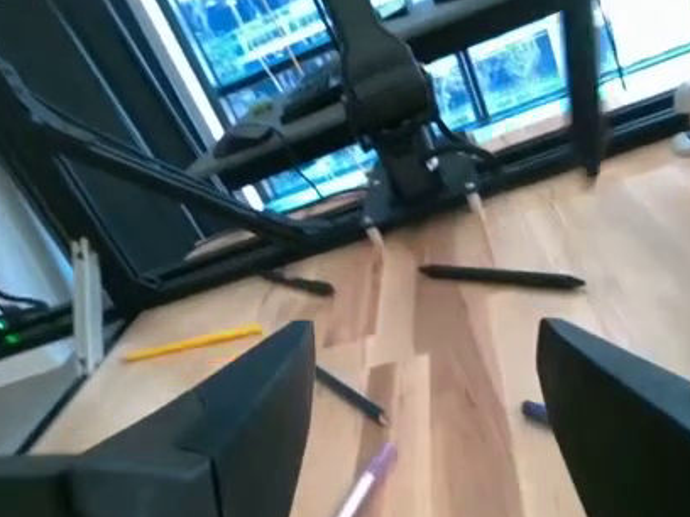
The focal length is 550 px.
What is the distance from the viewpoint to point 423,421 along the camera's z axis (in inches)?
12.41

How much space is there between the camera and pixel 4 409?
2.794 meters

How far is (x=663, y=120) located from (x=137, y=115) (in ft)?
10.028

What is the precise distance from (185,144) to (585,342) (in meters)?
3.464

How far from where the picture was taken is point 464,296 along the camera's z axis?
407 mm

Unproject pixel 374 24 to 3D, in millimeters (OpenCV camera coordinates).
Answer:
(28, -214, 495)

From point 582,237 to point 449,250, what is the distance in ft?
0.378

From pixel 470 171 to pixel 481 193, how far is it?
0.026 metres

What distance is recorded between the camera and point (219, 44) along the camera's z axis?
342.0 cm

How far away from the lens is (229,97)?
3575 mm

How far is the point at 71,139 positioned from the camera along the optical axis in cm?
57.0

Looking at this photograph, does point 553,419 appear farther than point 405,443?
No

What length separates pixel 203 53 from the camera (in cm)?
346.5

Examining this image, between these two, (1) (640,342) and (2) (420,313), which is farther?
(2) (420,313)

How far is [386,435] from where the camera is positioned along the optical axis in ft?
1.045

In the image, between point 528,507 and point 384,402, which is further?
point 384,402

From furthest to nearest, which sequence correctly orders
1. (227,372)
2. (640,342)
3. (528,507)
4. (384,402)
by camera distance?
(384,402) → (640,342) → (528,507) → (227,372)

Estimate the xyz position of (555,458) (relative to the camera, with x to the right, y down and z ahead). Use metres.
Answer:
(0.101, 0.096, 0.257)

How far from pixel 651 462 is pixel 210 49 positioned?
3738 mm

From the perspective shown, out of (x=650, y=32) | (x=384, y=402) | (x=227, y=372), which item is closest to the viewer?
(x=227, y=372)

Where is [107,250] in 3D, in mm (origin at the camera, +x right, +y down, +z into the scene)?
(-262, -9, 625)

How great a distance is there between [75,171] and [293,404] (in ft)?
2.050

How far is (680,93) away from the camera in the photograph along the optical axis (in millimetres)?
439
